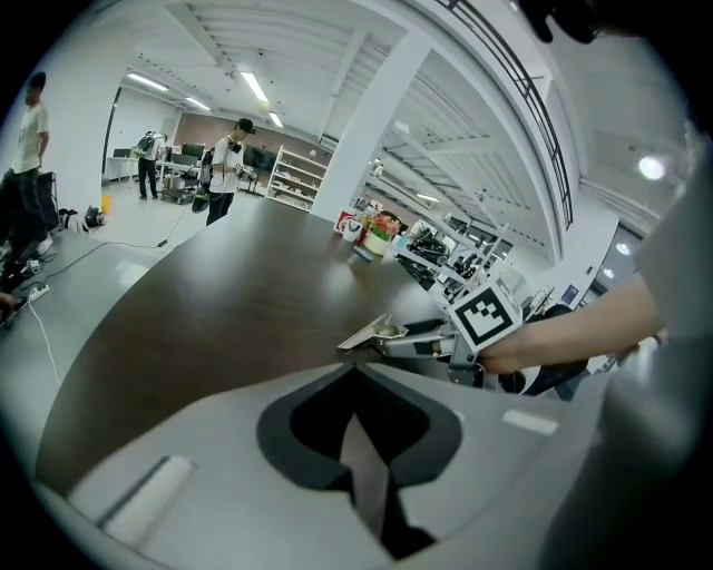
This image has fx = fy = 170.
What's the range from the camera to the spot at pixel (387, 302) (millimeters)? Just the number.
447
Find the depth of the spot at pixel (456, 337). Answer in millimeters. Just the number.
193
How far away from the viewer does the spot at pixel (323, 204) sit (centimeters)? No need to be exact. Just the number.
105
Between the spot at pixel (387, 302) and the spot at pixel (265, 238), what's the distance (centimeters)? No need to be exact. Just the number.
38
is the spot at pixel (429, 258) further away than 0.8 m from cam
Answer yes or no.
Yes
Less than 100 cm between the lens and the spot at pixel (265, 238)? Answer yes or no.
Yes
